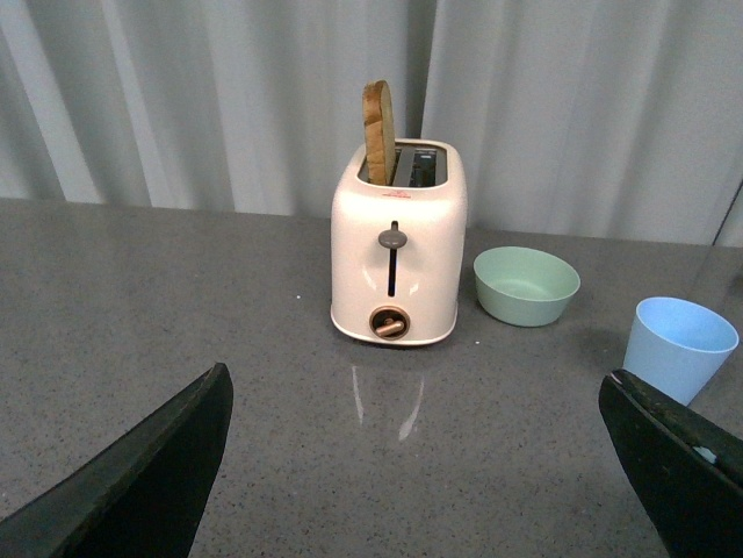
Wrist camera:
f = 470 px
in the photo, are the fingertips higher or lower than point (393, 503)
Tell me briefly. The fingertips are higher in the photo.
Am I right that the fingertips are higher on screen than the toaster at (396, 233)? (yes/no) No.
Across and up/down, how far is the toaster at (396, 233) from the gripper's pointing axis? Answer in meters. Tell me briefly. Go 0.013 meters to the right and 0.085 meters down.
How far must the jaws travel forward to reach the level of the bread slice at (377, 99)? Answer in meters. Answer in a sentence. The axial distance from the jaws to the bread slice at (377, 99) is 0.384 meters.
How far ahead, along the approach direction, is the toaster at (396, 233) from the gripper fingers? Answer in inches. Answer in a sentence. The gripper's remaining advance to be level with the toaster at (396, 233) is 10.9 inches.
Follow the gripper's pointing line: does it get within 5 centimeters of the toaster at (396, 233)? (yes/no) No
